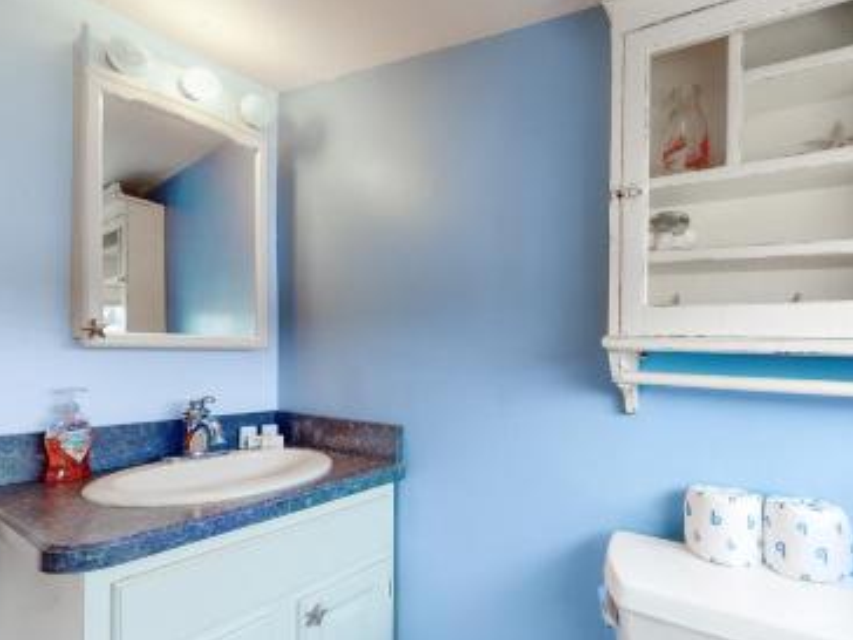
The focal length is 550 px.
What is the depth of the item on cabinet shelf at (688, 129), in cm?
108.7
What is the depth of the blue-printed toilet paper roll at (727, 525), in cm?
102.3
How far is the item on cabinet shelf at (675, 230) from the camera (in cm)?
109.7
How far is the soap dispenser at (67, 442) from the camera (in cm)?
124.8
